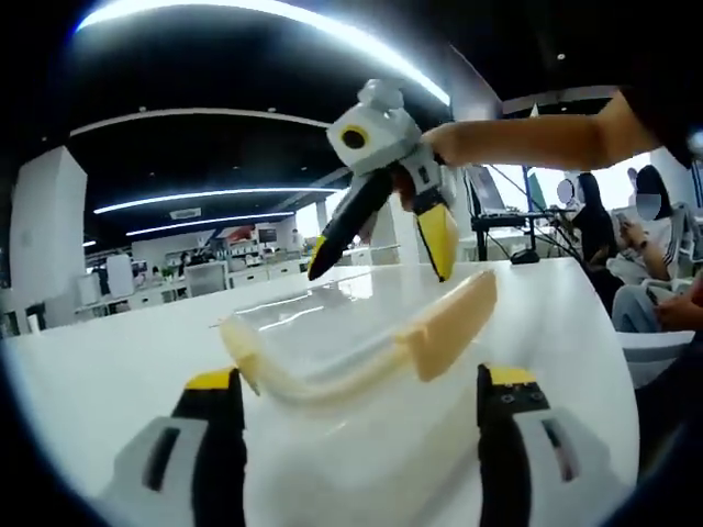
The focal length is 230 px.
1. Compute the depth of the surface at (196, 231) in camera coordinates. Measure in feet. Leave out the unit.
16.8
2. How much extra depth does the surface at (391, 135) have over the surface at (427, 392)? Measure in feet. Leave out the unit.
0.1
3. Would the surface at (278, 179) be more than 10 ft from the camera in this shot? Reply YES or NO.
YES.
